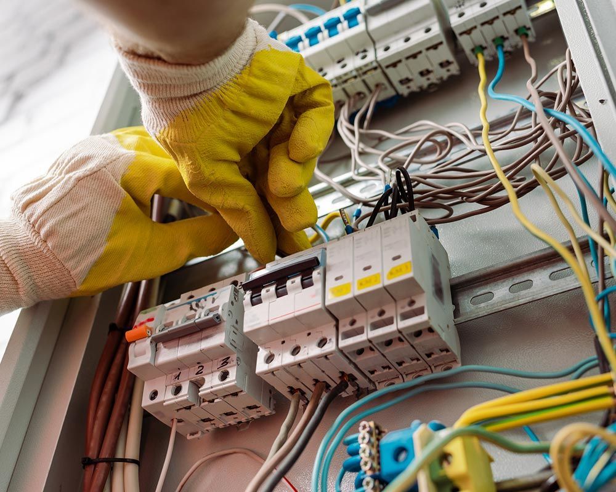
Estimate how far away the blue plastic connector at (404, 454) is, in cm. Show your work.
Endpoints: (436, 421), (380, 480)
True size: about 3.6 cm
Size in pixels = sqrt((436 - 380)^2 + (480 - 421)^2) = 81 px
Focal length: about 760 px
Depth = focal length * true size / size in pixels = 760 * 3.6 / 81 = 33.8 cm
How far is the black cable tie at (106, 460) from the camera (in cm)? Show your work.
Endpoints: (80, 462), (139, 460)
True size: about 3.7 cm
Size in pixels = sqrt((139 - 80)^2 + (462 - 460)^2) = 59 px
Depth = focal length * true size / size in pixels = 760 * 3.7 / 59 = 47.7 cm
